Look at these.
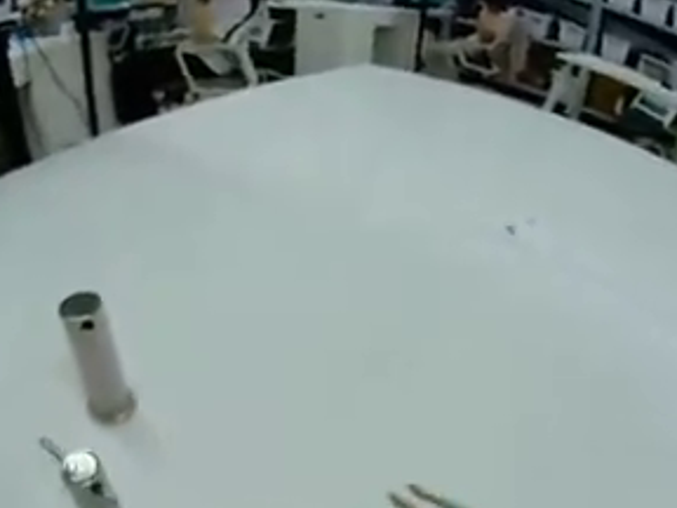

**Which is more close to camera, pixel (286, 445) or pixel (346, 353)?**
pixel (286, 445)

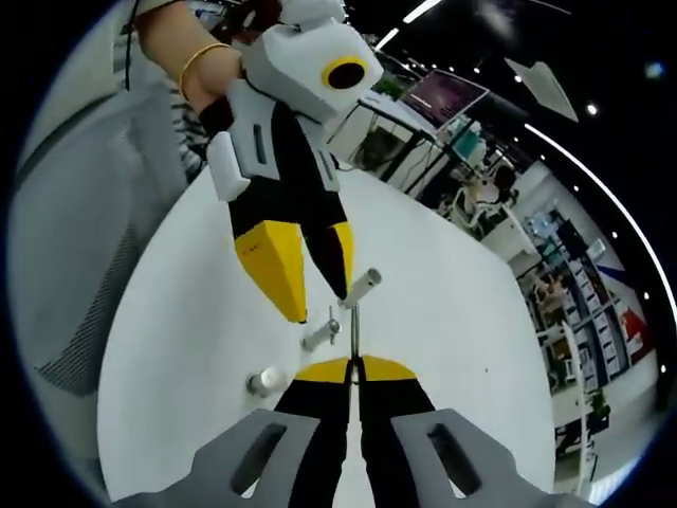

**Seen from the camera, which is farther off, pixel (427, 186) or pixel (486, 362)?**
pixel (427, 186)

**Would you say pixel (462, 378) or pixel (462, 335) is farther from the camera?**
pixel (462, 335)

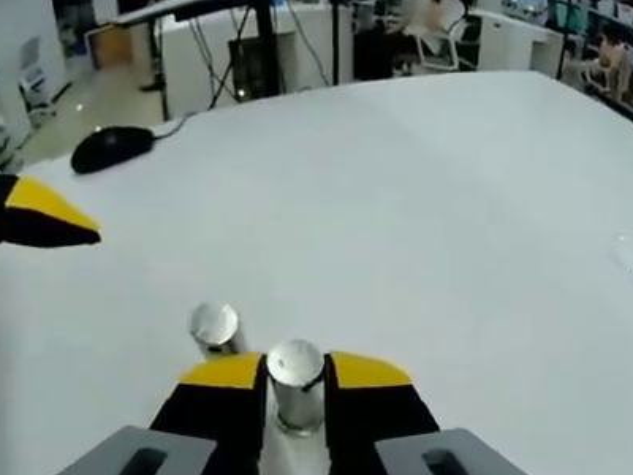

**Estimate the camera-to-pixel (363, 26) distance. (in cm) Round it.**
182 centimetres

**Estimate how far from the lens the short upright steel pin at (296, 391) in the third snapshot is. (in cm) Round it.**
11 centimetres

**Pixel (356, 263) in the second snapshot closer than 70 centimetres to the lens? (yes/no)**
yes

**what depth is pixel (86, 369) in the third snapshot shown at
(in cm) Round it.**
15 centimetres

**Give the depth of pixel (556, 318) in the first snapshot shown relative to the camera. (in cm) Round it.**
31 centimetres

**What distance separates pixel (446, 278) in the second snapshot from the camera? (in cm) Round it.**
45 centimetres

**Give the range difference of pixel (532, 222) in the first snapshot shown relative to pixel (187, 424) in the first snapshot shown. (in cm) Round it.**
22 centimetres

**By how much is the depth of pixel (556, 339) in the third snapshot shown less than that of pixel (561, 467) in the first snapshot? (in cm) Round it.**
4 centimetres

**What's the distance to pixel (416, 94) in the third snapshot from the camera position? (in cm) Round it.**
47 centimetres

